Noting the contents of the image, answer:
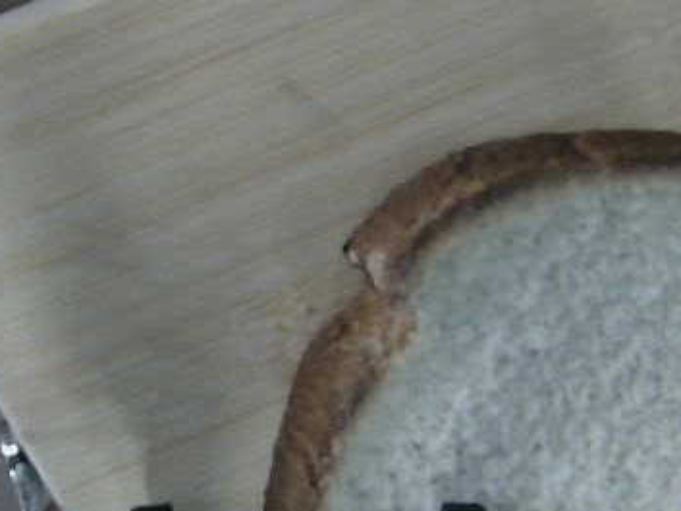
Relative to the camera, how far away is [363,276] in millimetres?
144

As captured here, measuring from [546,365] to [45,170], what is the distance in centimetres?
8.3

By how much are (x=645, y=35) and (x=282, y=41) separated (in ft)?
0.19

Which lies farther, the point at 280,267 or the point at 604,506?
the point at 604,506

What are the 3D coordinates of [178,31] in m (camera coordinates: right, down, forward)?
(-0.023, -0.032, 0.125)

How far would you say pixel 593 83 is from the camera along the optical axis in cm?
14.4

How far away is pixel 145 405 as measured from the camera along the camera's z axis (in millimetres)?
145

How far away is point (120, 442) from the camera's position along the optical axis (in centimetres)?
14.7

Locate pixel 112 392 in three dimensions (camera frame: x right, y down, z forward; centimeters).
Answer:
(-3.7, 2.2, 14.3)

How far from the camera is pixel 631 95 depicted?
147 millimetres

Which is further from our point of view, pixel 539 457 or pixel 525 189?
pixel 539 457

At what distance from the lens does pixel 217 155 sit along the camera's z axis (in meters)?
0.13

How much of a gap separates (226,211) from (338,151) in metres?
0.02

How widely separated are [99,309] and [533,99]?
75mm

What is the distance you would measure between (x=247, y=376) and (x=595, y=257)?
58 mm

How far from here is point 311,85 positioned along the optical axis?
0.13 meters

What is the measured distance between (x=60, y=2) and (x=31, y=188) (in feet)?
0.09

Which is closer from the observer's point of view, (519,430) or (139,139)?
(139,139)

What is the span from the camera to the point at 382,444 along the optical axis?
14.5 centimetres

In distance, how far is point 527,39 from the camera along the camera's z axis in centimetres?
13.8

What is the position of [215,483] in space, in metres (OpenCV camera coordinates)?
(-0.022, 0.039, 0.155)
